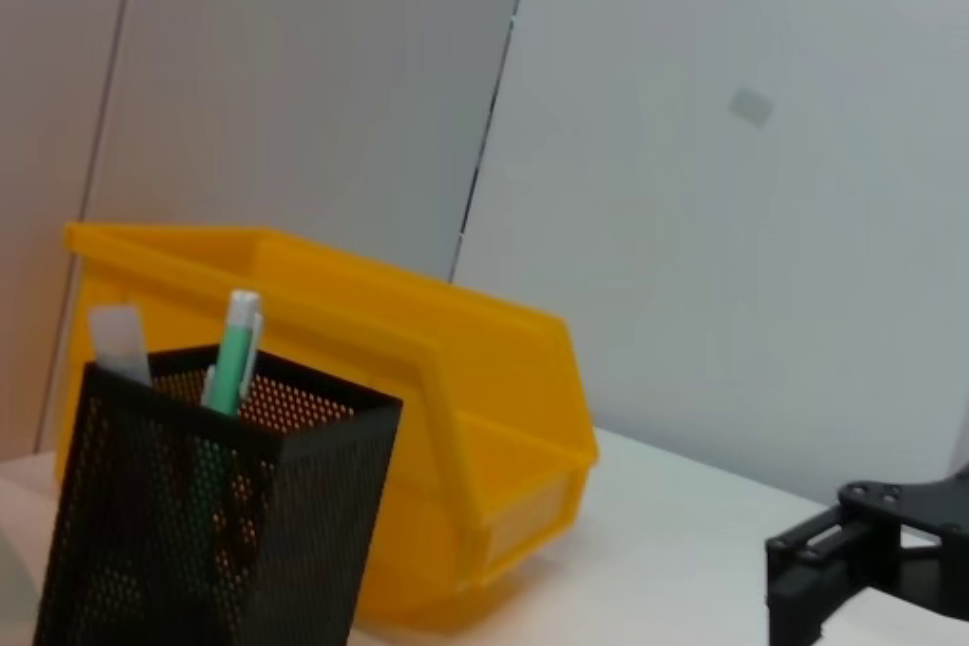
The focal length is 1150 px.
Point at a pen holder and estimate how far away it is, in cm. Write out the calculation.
Pixel: (213, 532)
Endpoints: (56, 522), (360, 579)
Span in the image = √((360 − 56)² + (579 − 522)²) = 309 px
Physical span ≈ 9.7 cm
Depth = focal length × physical span / span in the image = 1150 × 9.7 / 309 = 36.1 cm
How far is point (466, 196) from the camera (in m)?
0.907
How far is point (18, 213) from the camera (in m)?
0.508
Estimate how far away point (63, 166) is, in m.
0.523
